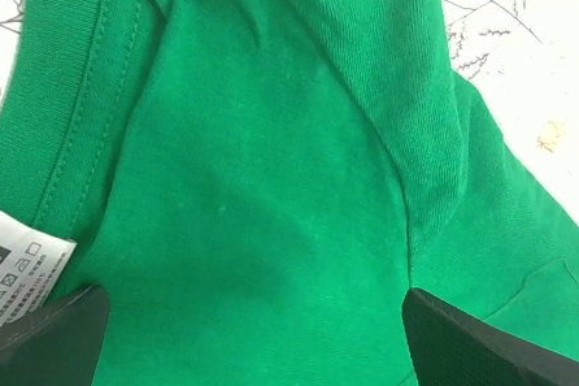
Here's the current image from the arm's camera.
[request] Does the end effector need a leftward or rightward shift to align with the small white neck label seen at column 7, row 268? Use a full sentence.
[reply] To line up with the small white neck label seen at column 7, row 268, the gripper must shift left.
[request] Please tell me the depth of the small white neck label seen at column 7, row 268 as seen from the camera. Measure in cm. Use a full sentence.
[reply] Looking through the camera, the small white neck label seen at column 7, row 268 is about 13.1 cm away.
